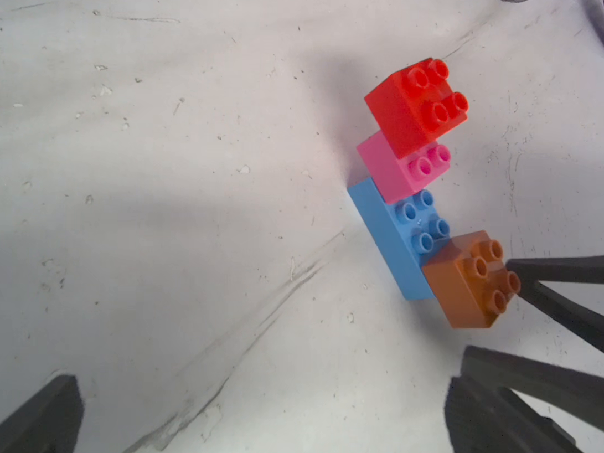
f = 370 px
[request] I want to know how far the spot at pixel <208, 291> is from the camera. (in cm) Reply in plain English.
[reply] The spot at pixel <208, 291> is at a depth of 15.4 cm.
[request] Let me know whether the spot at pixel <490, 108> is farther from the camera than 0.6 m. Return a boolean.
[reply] False
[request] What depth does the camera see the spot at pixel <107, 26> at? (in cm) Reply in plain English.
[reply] Relative to the camera, the spot at pixel <107, 26> sits at a depth of 15.3 cm.
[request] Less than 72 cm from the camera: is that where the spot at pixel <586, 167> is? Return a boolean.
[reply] True
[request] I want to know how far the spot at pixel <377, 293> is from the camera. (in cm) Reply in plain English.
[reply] The z-distance from the camera to the spot at pixel <377, 293> is 19.9 cm.
